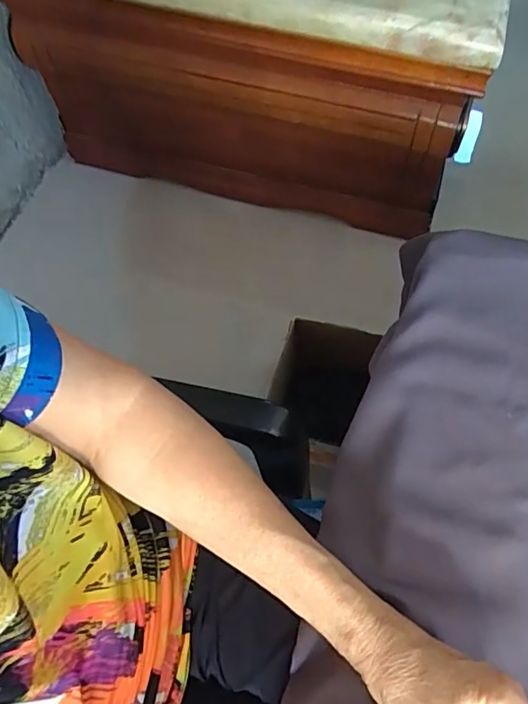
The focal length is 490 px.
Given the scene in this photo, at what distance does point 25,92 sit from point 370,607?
1.286 meters

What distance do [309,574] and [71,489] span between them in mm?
151

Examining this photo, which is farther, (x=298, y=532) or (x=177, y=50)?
(x=177, y=50)

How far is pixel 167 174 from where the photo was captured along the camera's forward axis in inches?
51.41

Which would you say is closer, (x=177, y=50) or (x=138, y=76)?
(x=177, y=50)

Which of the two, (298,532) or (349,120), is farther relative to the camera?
(349,120)

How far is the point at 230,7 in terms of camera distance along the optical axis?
2.601 ft

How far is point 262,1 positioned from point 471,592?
2.838ft

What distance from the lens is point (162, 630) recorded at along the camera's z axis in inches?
13.65

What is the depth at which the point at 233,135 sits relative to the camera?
1067 mm

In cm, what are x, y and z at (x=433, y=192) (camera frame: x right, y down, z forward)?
(37.6, -34.7, 100.9)

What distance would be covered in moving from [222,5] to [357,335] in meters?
0.583

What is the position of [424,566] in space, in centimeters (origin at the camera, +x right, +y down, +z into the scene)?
(11.1, 14.4, 32.4)

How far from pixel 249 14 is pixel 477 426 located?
76.4cm

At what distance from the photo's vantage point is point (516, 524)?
333 millimetres

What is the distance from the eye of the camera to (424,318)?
1.341 feet

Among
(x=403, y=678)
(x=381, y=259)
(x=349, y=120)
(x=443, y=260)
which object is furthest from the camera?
(x=381, y=259)

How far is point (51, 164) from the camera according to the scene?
4.320 feet

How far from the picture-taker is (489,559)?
324mm

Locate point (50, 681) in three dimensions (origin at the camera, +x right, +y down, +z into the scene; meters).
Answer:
(-0.105, 0.167, 0.270)

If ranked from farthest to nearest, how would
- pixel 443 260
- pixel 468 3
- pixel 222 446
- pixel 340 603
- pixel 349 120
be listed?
pixel 349 120, pixel 468 3, pixel 443 260, pixel 222 446, pixel 340 603

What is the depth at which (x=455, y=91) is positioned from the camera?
0.766m

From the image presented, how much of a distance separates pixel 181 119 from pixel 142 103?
0.089 meters
